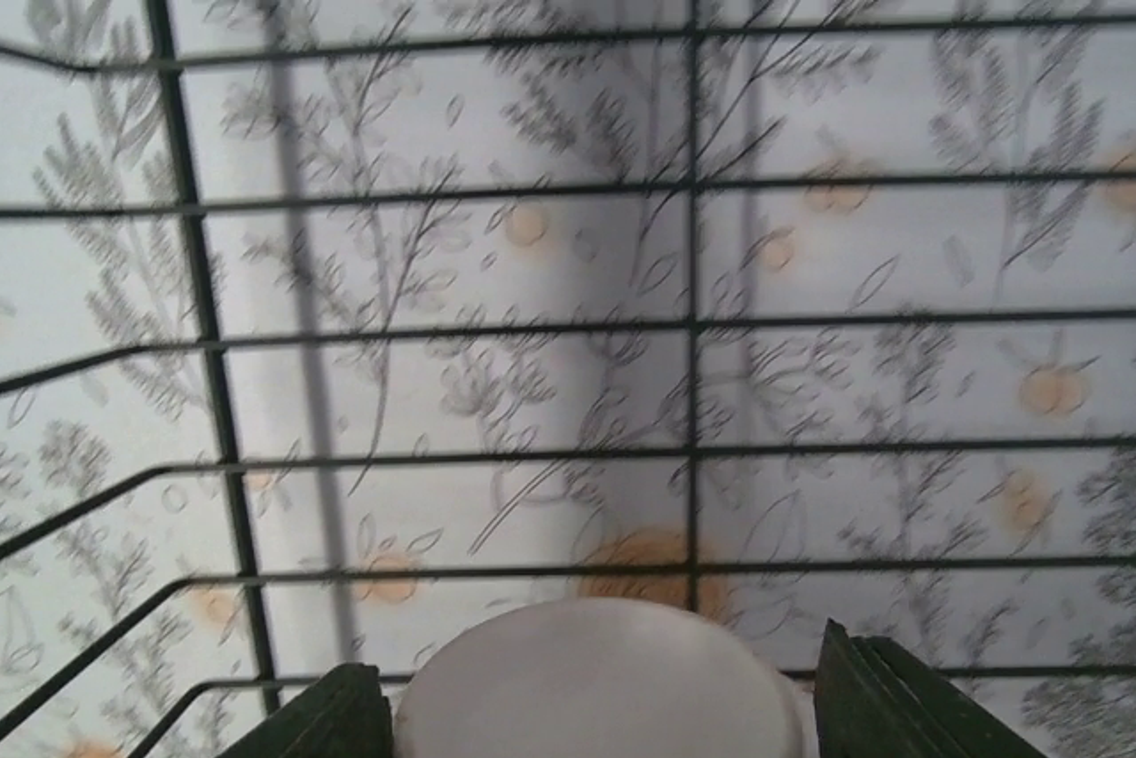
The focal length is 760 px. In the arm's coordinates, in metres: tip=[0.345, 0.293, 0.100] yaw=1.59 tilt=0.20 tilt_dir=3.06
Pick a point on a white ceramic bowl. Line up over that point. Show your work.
White ceramic bowl: pixel (558, 702)
Where the gripper would land: (600, 703)
Gap right in the picture ≈ -0.005 m
Gap up in the picture ≈ 0.000 m
Picture right, in the arm's axes = (cos(yaw), sin(yaw)) = (cos(1.59), sin(1.59)) = (-0.019, 1.000)
Picture up, in the arm's axes = (-sin(yaw), cos(yaw)) = (-1.000, -0.019)
Move = gap right * picture right + gap up * picture up = -0.005 * (-0.019, 1.000) + 0.000 * (-1.000, -0.019) = (0.000, -0.005) m
New position = tip + move = (0.345, 0.293) + (0.000, -0.005) = (0.345, 0.288) m
Distance to move = sqrt(0.000^2 + (-0.005)^2) = 0.005 m
Lined up already (within 0.02 m)? 0.005 < 0.02, so yes
